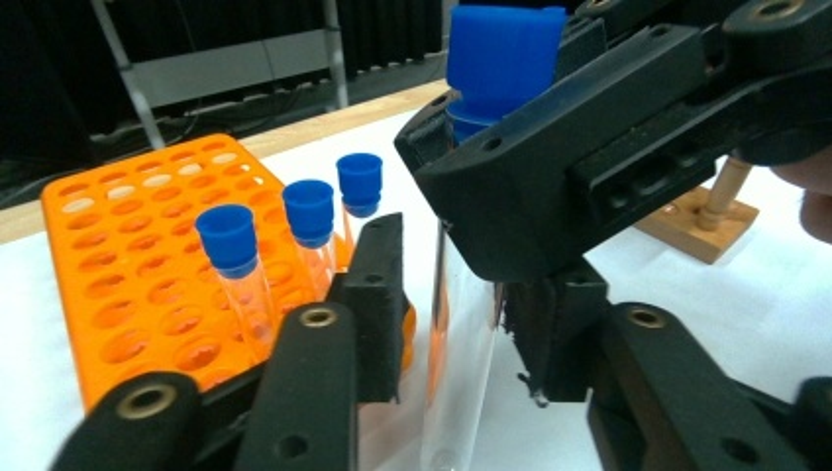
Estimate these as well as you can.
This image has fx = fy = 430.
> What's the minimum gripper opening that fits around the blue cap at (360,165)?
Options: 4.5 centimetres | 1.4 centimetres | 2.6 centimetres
1.4 centimetres
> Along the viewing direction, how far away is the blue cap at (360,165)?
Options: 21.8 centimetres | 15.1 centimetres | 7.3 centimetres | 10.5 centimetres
15.1 centimetres
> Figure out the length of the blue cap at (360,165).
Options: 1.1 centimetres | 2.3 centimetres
2.3 centimetres
